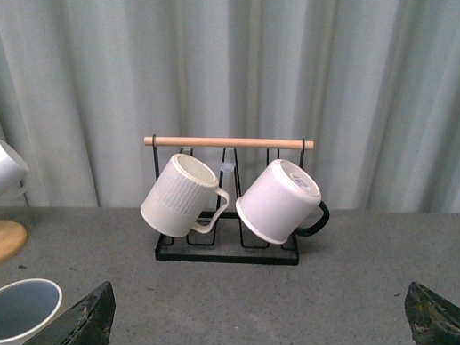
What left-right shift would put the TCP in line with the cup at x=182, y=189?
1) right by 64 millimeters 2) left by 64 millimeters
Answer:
2
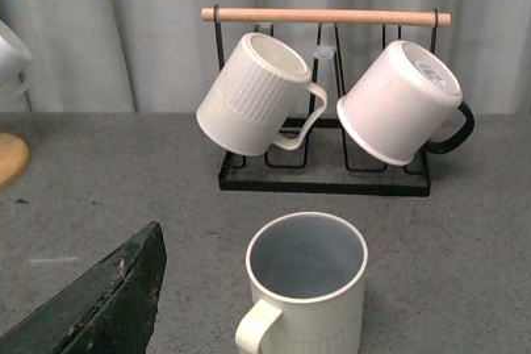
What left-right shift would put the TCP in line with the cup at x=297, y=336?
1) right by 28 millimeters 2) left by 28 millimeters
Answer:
2
